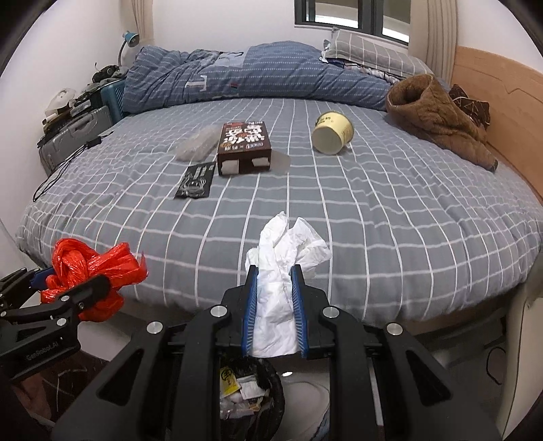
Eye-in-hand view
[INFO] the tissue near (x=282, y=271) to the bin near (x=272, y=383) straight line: 341 millimeters
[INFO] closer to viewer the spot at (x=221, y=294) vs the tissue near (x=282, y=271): the tissue near (x=282, y=271)
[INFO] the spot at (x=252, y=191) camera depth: 308 millimeters
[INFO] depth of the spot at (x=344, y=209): 275 millimeters
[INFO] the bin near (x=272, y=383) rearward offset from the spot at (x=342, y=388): 270 millimeters
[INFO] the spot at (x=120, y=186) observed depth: 337 millimeters
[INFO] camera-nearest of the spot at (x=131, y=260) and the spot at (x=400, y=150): the spot at (x=131, y=260)
